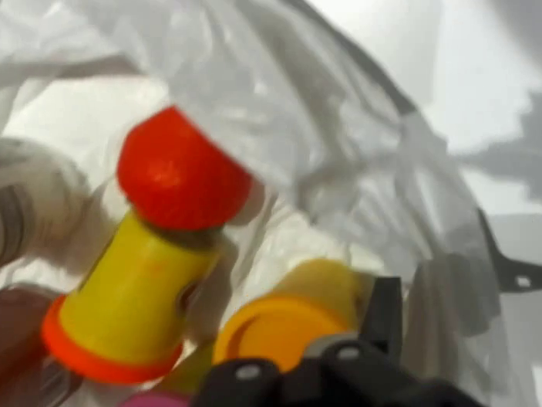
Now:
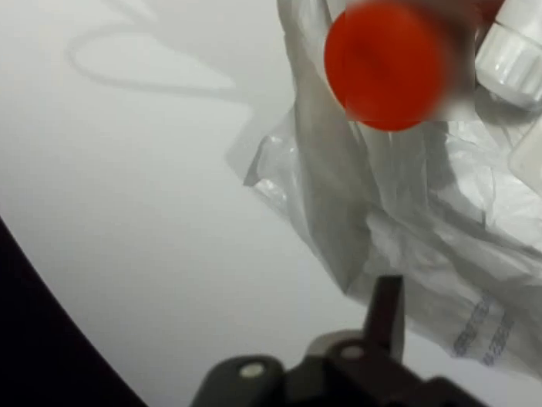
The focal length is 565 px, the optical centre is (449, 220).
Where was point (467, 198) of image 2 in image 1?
out of view
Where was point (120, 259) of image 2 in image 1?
out of view
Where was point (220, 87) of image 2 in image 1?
out of view
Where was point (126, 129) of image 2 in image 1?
out of view
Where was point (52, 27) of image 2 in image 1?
out of view
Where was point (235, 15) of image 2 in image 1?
out of view
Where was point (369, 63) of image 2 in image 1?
out of view
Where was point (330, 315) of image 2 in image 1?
out of view
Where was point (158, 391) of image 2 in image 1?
out of view
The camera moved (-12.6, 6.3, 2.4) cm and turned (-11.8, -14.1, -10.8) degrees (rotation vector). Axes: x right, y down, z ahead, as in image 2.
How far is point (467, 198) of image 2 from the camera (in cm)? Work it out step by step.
Same point in image 1: out of view, so can't triangulate
Depth ~ 32.2 cm
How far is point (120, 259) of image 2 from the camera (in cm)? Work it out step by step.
Same point in image 1: out of view, so can't triangulate
Depth ~ 48.5 cm
